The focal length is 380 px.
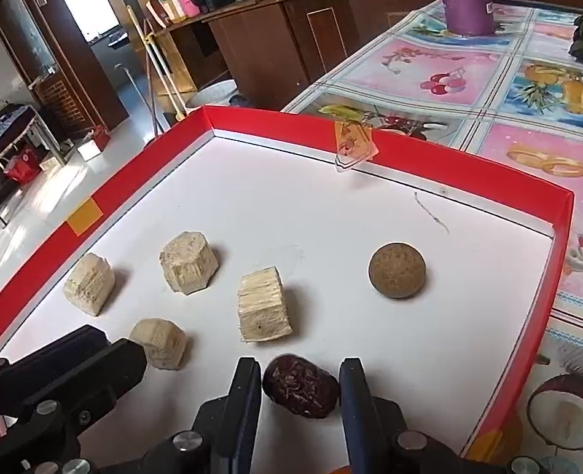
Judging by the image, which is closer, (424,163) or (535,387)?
(535,387)

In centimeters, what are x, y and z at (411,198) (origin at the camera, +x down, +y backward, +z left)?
(-2.1, -18.9, -6.2)

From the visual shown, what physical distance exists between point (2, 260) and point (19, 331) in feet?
9.154

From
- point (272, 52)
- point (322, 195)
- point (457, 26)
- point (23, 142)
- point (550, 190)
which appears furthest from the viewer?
point (23, 142)

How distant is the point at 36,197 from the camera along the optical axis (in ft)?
9.110

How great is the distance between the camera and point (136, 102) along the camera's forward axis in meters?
3.416

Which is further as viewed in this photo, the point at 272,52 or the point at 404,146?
the point at 272,52

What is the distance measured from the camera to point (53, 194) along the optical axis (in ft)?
8.568

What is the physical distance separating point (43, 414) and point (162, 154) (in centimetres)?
21.6

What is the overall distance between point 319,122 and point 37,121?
12.050 feet

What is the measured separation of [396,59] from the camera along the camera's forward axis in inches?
13.35

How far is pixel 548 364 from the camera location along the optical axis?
0.370 feet

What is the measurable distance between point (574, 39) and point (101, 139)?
131.16 inches

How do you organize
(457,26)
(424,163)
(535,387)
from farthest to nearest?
(457,26) → (424,163) → (535,387)

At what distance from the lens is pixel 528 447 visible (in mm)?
95

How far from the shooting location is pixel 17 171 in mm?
3059

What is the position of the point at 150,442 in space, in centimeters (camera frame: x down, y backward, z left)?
(8.2, -12.9, 5.8)

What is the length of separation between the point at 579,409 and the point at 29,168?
163.86 inches

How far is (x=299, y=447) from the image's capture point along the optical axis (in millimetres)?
116

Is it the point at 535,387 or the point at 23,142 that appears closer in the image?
the point at 535,387

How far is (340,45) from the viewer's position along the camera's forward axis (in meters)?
1.314

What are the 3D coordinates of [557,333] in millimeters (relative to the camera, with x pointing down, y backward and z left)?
(36, -119, -106)

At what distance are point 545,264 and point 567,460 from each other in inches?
3.34
